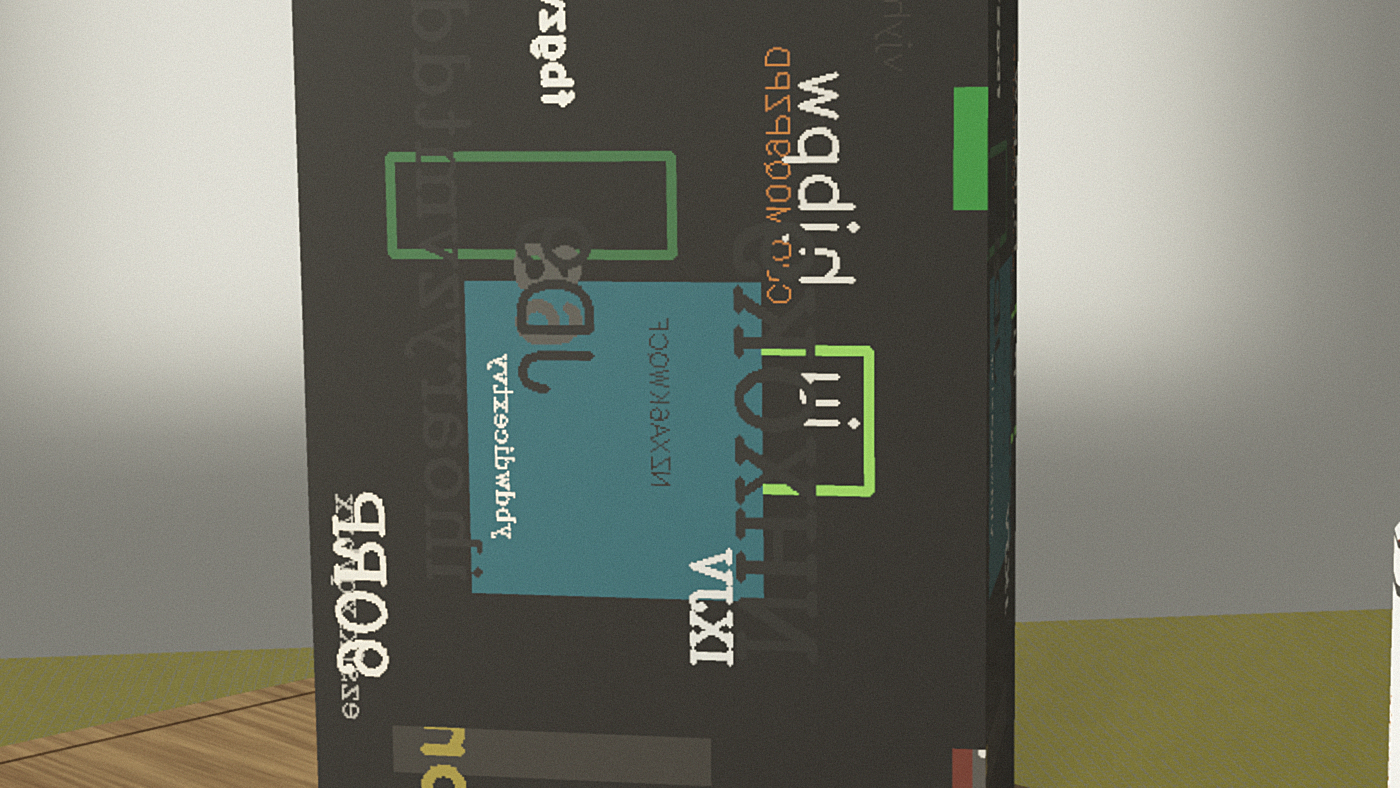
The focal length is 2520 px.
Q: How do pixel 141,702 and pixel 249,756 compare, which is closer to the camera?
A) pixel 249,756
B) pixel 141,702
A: A
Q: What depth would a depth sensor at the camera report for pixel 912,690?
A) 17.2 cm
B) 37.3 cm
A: B
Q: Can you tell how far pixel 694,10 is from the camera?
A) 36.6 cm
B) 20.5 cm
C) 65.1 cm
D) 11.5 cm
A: A
